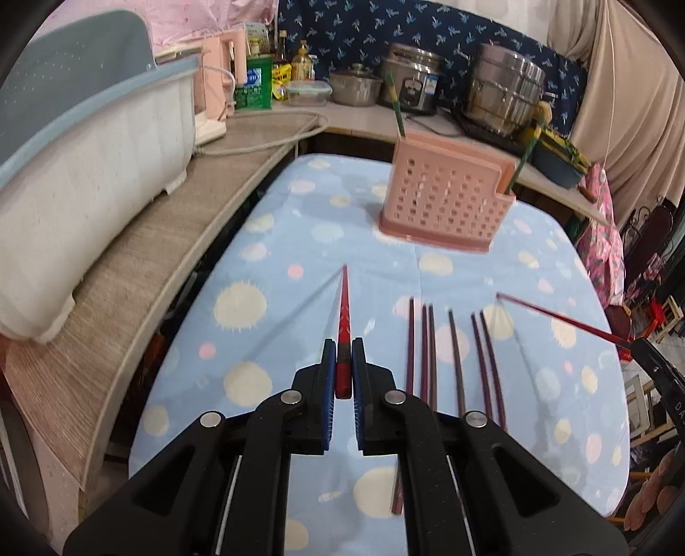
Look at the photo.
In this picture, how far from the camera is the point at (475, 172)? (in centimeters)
28.1 centimeters
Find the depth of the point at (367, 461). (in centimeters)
18.9 centimeters
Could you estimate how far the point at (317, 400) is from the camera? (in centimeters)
7.4 centimeters
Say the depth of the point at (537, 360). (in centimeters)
25.9 centimeters
